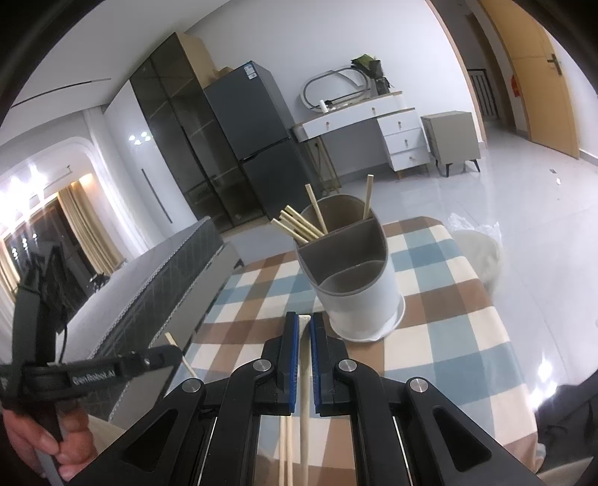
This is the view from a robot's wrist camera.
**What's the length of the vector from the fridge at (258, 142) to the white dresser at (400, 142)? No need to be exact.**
roughly 4 ft

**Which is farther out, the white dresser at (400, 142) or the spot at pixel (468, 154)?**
My answer is the white dresser at (400, 142).

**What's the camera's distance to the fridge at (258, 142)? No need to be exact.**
Roughly 5 ft from the viewpoint.

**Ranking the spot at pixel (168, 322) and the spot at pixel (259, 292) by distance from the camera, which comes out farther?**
It's the spot at pixel (168, 322).

